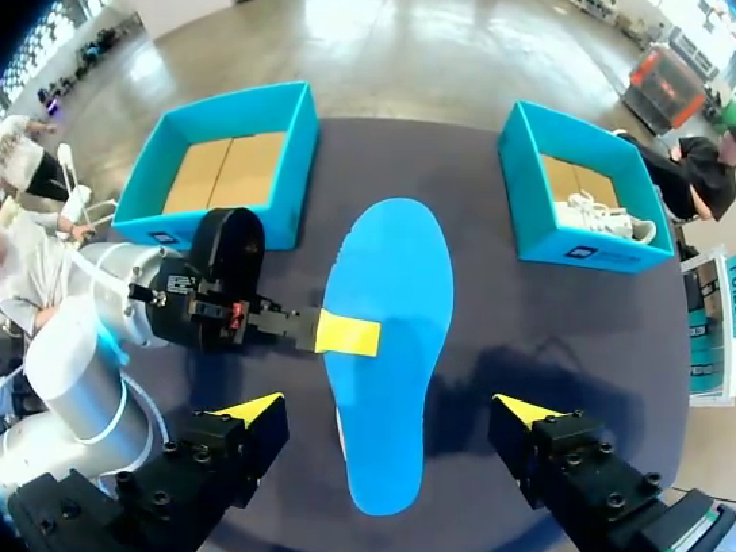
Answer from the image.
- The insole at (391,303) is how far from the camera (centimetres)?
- 18.9 cm
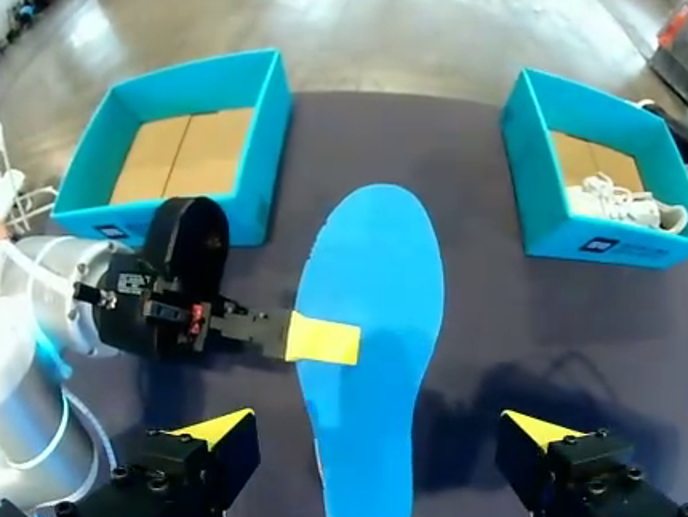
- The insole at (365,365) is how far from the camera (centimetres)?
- 18.3 cm
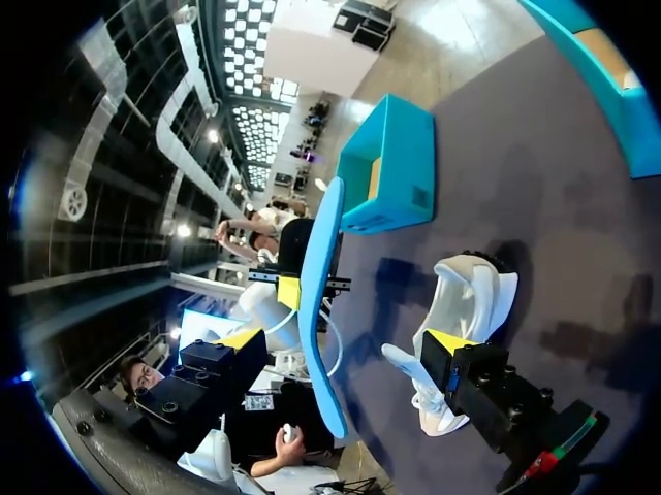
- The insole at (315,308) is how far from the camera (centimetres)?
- 14.8 cm
